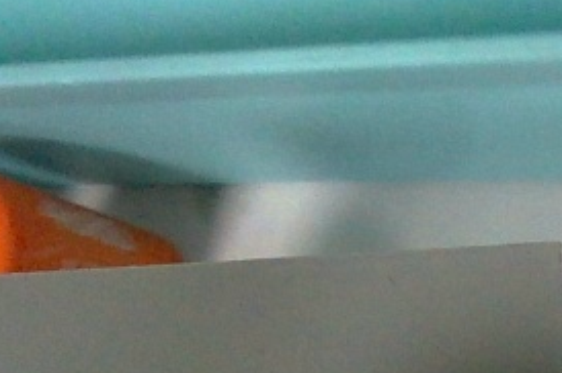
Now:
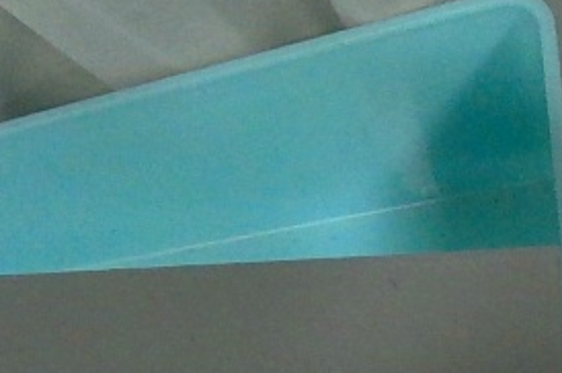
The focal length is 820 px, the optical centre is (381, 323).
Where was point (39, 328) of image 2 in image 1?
moved
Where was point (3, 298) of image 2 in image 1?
moved
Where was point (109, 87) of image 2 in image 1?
out of view
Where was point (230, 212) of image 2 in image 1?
out of view
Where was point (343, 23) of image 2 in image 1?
out of view
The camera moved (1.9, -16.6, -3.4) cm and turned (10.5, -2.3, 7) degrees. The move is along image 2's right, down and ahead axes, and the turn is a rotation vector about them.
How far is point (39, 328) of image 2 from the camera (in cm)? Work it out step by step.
Match in image 1: it moved, so can't triangulate
Estimated depth ≈ 9.9 cm
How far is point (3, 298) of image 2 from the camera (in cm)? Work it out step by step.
Match in image 1: it moved, so can't triangulate
Estimated depth ≈ 10.0 cm
